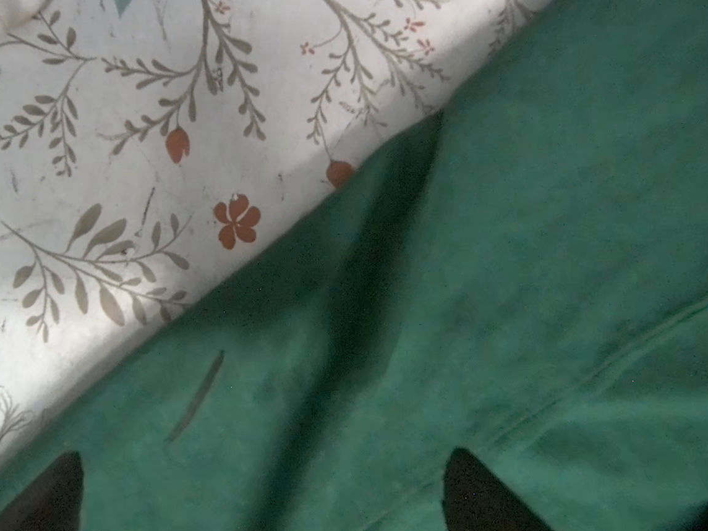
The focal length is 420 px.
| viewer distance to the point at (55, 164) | 11.8cm |
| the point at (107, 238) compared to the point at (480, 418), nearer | The point at (107, 238) |
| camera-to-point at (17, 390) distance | 12.4cm |
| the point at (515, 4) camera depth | 15.2cm |
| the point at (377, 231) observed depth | 14.7cm |
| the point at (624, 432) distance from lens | 17.3cm |
